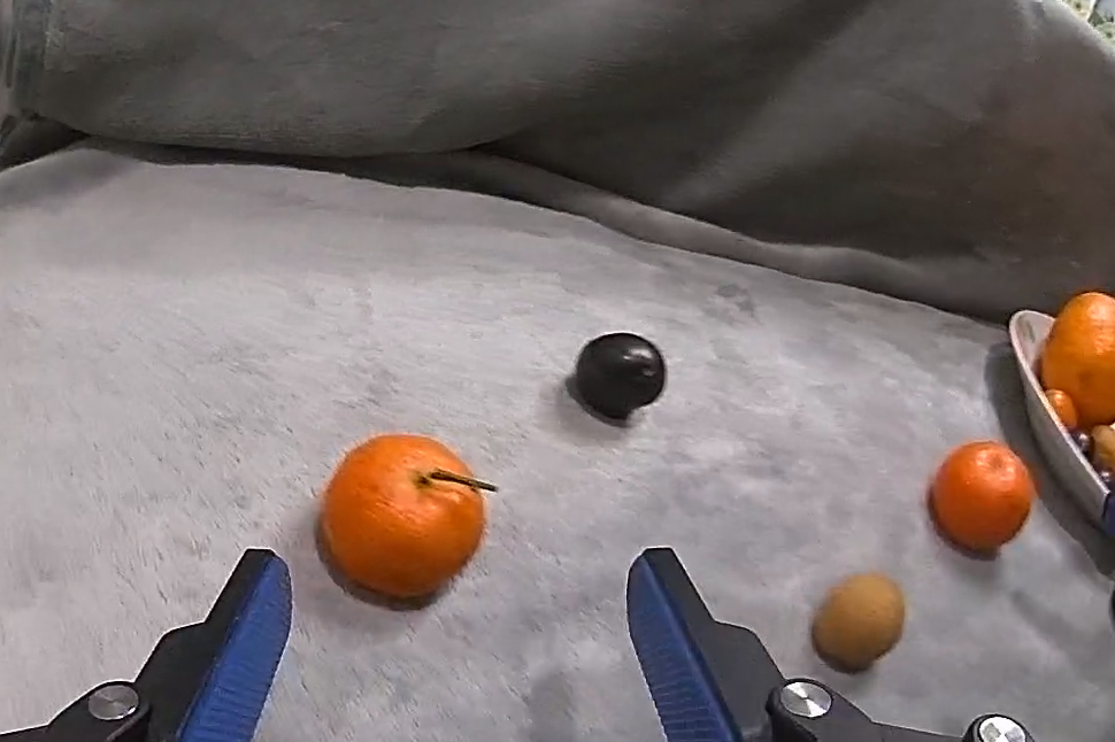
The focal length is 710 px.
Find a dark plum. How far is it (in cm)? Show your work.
Pixel: (620, 373)
Endpoints: (598, 419), (639, 335)
Size in pixels = sqrt((639 - 598)**2 + (419 - 335)**2) = 93 px
True size ~ 2.8 cm
Distance = focal length * true size / size in pixels = 710 * 2.8 / 93 = 21.4 cm
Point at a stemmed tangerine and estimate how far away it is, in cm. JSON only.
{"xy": [401, 514], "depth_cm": 14.6}
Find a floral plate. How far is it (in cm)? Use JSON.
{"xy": [1048, 420], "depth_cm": 23.4}
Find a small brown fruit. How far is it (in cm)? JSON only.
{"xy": [859, 619], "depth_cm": 16.0}
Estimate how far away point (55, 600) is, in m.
0.134
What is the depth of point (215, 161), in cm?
26.6
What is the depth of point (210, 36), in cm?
23.1
